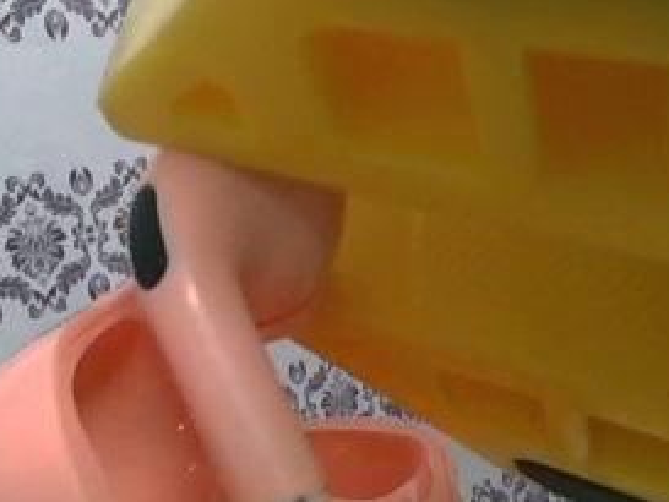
Camera-to-spot at pixel 79,224 range in cm? About 49.2 cm
what depth is the spot at pixel 430,253 at
[cm] About 8.0 cm
What's the z-distance of the spot at pixel 96,206 from the camera in cm? About 49.8 cm
